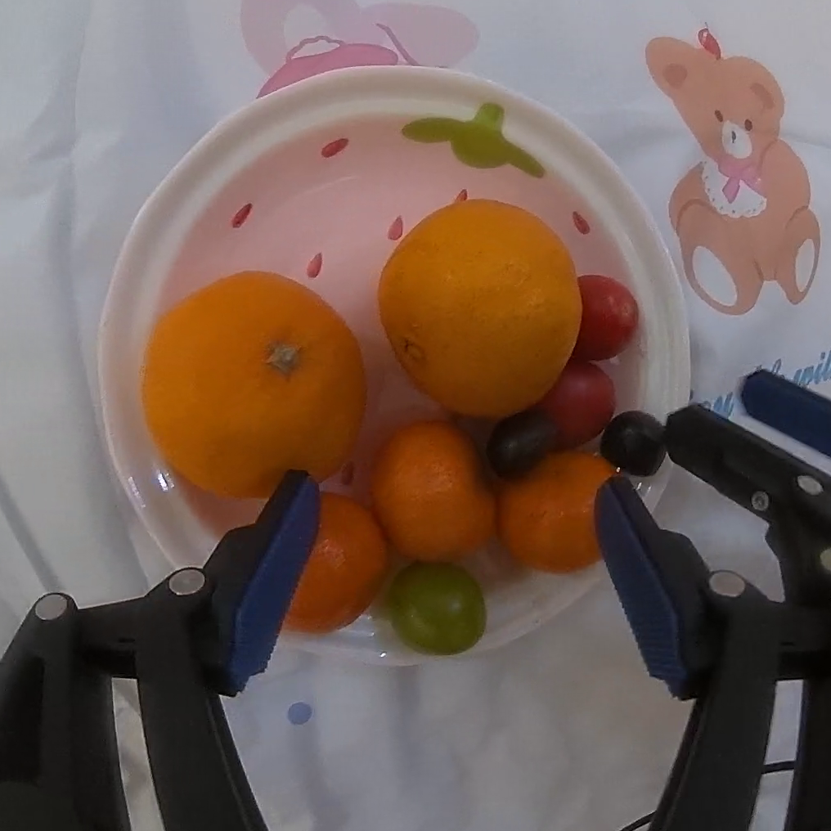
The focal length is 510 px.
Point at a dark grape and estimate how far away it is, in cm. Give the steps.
Location: (517, 443)
Edges: (489, 467), (550, 418)
Apparent size = √((550 − 489)² + (467 − 418)²) = 78 px
Actual size ≈ 2.3 cm
Depth = focal length × actual size / apparent size = 510 × 2.3 / 78 = 15.0 cm
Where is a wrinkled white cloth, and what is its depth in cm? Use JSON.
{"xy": [43, 157], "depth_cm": 11.9}
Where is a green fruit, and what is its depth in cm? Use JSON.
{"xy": [436, 607], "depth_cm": 13.9}
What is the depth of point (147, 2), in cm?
12.5
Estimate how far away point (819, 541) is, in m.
0.083
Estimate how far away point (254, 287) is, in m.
0.119
